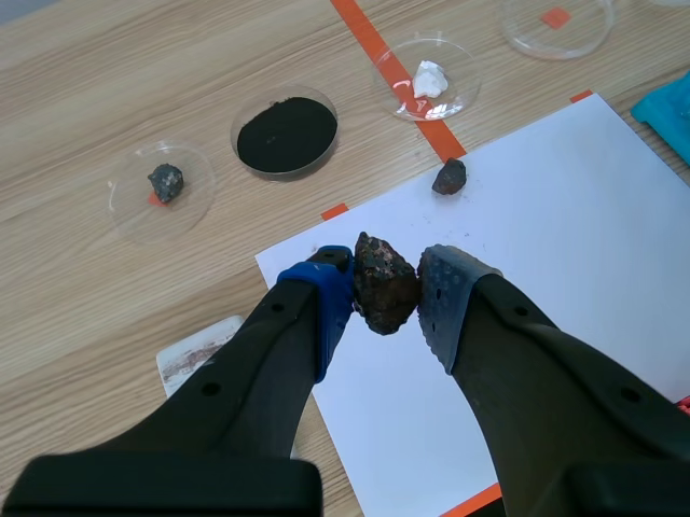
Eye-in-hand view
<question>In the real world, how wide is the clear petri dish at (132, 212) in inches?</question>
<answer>3.6 in</answer>
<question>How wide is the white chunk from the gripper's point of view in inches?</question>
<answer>1.0 in</answer>
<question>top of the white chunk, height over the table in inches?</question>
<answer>0.7 in</answer>
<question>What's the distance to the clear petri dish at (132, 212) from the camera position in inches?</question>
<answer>13.4 in</answer>
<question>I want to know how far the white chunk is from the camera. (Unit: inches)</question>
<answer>13.4 in</answer>
